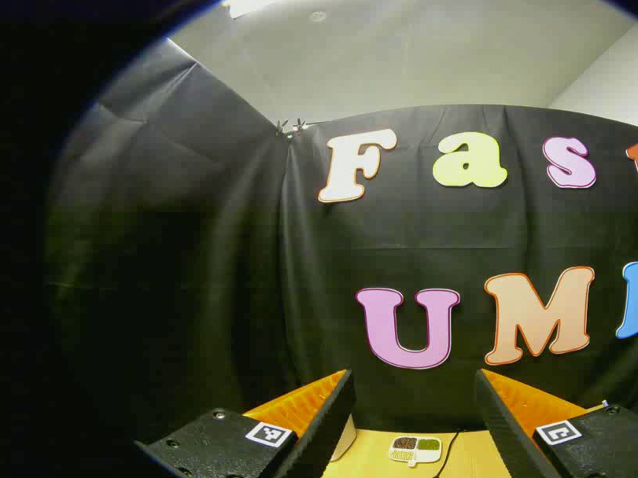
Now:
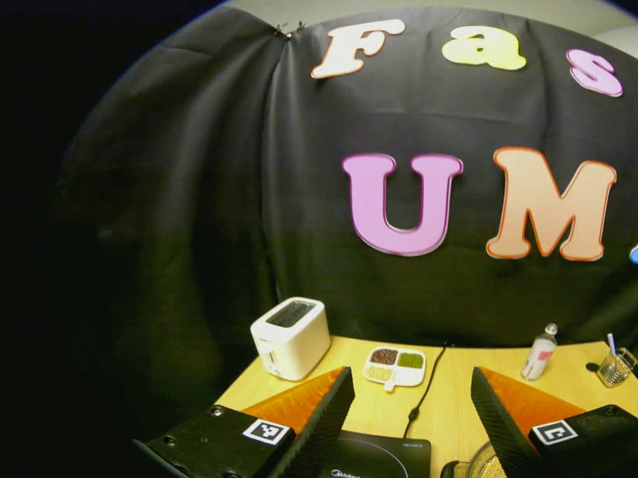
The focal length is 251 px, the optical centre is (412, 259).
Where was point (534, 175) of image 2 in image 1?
[520, 296]
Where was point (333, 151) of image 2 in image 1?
[346, 280]
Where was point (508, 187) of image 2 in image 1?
[499, 310]
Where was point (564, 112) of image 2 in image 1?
[543, 223]
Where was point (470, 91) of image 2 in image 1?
[460, 219]
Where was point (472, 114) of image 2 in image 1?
[463, 243]
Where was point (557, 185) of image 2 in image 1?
[541, 298]
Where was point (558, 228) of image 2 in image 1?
[545, 333]
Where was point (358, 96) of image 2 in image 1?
[363, 228]
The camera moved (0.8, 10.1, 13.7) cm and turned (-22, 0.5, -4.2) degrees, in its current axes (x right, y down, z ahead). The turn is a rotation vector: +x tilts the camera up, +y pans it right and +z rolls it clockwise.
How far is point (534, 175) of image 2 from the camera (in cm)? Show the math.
In image 1: (520, 296)
Lens distortion: too large to triangulate
Depth ≈ 51.6 cm
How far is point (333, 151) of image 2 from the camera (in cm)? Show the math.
In image 1: (346, 280)
Lens distortion: too large to triangulate
Depth ≈ 59.7 cm
